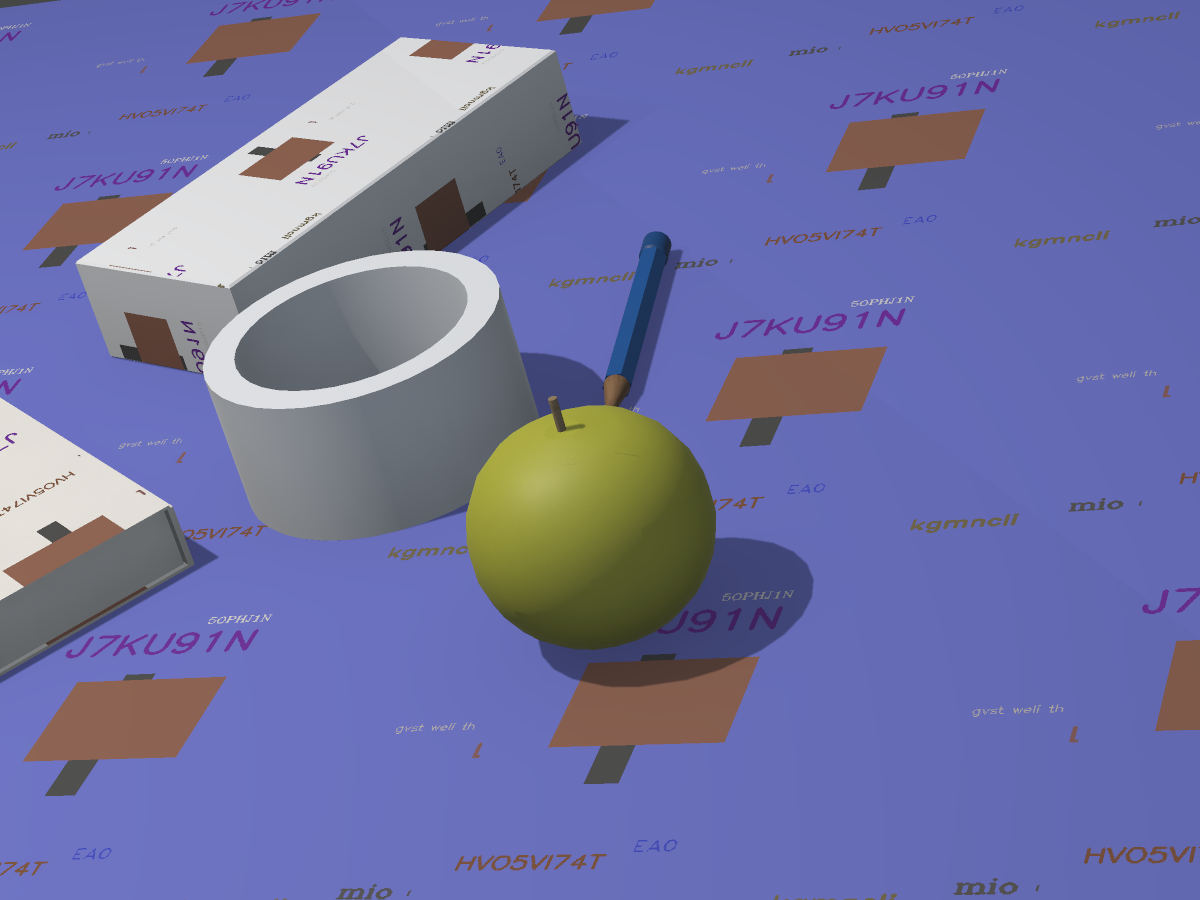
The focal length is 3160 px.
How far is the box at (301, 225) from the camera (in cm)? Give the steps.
True size ≈ 19.7 cm
Edges: (113, 356), (554, 51)
Size in the image = sqrt((554 - 113)^2 + (356 - 51)^2) = 536 px
Distance = focal length * true size / size in the image = 3160 * 19.7 / 536 = 116.1 cm
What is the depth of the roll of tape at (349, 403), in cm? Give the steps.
True size ≈ 9.5 cm
Edges: (228, 444), (517, 347)
Size in the image = sqrt((517 - 228)^2 + (444 - 347)^2) = 305 px
Distance = focal length * true size / size in the image = 3160 * 9.5 / 305 = 98.4 cm
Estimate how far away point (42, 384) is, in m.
1.12
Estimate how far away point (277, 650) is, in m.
0.93
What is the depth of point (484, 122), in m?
1.14
